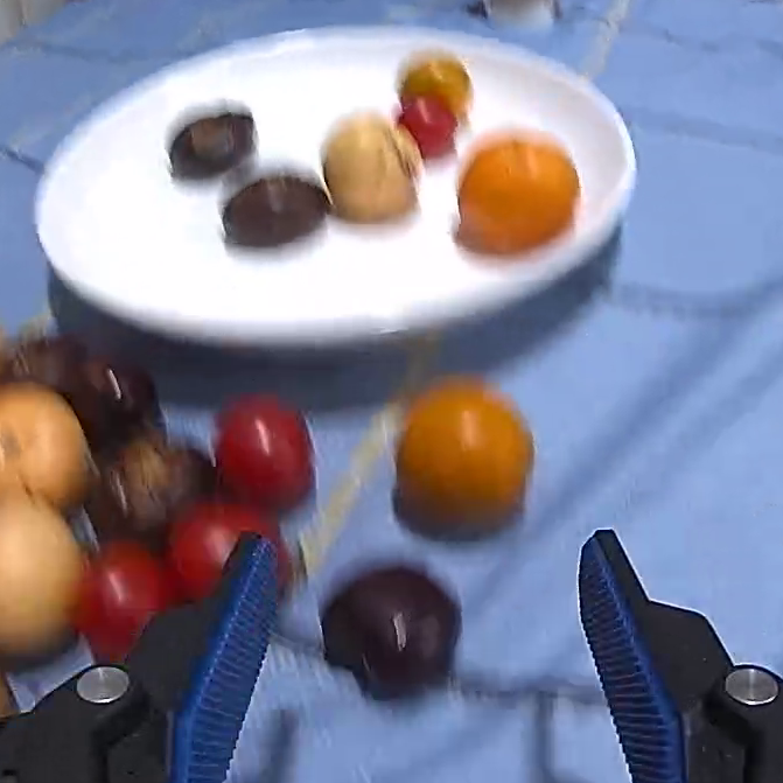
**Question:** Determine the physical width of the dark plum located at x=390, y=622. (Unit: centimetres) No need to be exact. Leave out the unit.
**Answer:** 3

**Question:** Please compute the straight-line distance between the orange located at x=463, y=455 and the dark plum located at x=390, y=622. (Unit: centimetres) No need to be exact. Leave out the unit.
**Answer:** 5

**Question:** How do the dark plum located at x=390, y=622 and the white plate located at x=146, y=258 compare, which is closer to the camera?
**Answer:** dark plum

